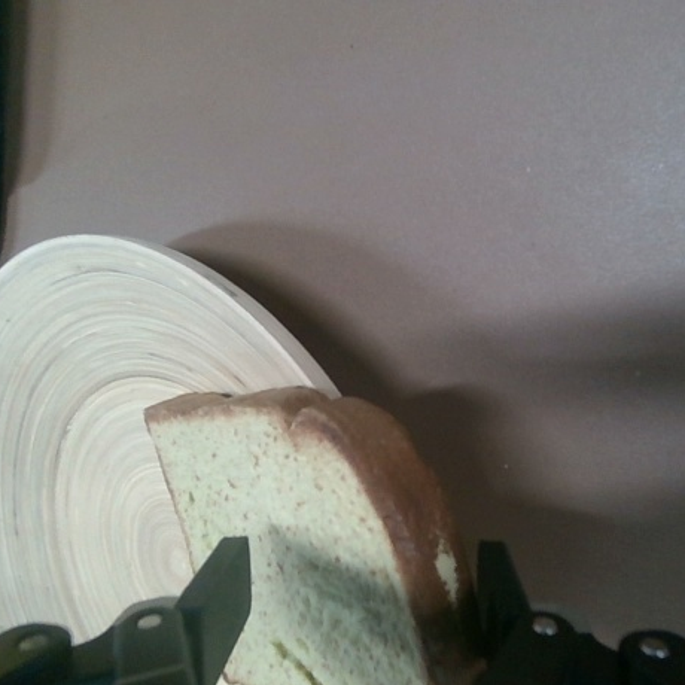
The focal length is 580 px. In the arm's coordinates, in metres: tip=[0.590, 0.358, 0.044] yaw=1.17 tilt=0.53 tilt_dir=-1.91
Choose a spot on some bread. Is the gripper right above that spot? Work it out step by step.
Bread: pixel (362, 624)
Spot straight below the gripper: (366, 569)
Offset right in the picture: about 0.009 m
Offset up in the picture: about -0.007 m
Picture right, in the arm's axes = (cos(yaw), sin(yaw)) = (cos(1.17), sin(1.17)) = (0.390, 0.921)
Picture up, in the arm's axes = (-sin(yaw), cos(yaw)) = (-0.921, 0.390)
Move = offset right * picture right + offset up * picture up = 0.009 * (0.390, 0.921) + (-0.007) * (-0.921, 0.390) = (0.010, 0.006) m
New position = tip + move = (0.590, 0.358) + (0.010, 0.006) = (0.600, 0.364) m
Distance to move = sqrt(0.010^2 + 0.006^2) = 0.012 m
Lined up (within 0.02 m)? 0.012 < 0.02, so yes
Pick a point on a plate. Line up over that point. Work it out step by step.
Plate: pixel (94, 328)
Spot straight below the gripper: (366, 569)
Offset right in the picture: about -0.149 m
Offset up in the picture: about 0.062 m
Picture right, in the arm's axes = (cos(yaw), sin(yaw)) = (cos(1.17), sin(1.17)) = (0.390, 0.921)
Picture up, in the arm's axes = (-sin(yaw), cos(yaw)) = (-0.921, 0.390)
Move = offset right * picture right + offset up * picture up = -0.149 * (0.390, 0.921) + 0.062 * (-0.921, 0.390) = (-0.115, -0.113) m
New position = tip + move = (0.590, 0.358) + (-0.115, -0.113) = (0.475, 0.245) m
Distance to move = sqrt((-0.115)^2 + (-0.113)^2) = 0.161 m
Lined up before moving (within 0.02 m)? 0.161 >= 0.02, so no
